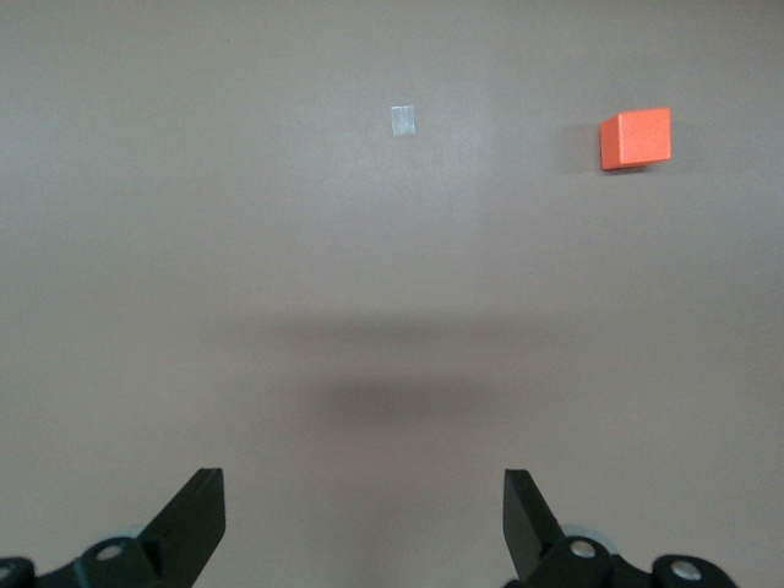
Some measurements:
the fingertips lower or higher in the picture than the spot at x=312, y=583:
Higher
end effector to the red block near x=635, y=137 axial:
31.5 centimetres
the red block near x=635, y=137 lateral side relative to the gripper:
Right
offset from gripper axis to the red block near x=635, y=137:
Right: 24.3 centimetres; up: 19.3 centimetres
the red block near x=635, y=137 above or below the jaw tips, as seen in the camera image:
Above
